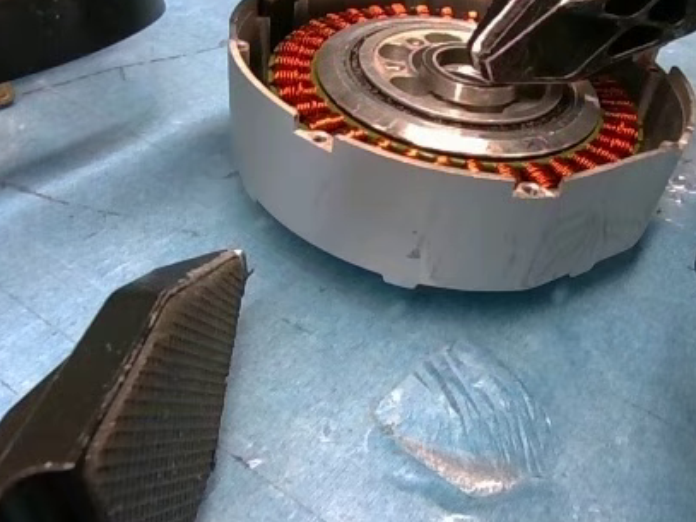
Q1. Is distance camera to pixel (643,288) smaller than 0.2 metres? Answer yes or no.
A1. yes

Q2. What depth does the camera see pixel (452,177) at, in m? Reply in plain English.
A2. Pixel (452,177) is at a depth of 0.097 metres.

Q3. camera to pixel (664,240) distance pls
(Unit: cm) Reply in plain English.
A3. Pixel (664,240) lies at roughly 14.6 centimetres from the camera.

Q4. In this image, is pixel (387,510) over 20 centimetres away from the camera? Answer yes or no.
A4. no

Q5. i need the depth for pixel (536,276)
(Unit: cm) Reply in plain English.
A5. The range from the camera to pixel (536,276) is 11.2 centimetres.

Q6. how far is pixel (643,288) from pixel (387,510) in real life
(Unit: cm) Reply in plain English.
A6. The straight-line distance between pixel (387,510) and pixel (643,288) is 7.3 centimetres.

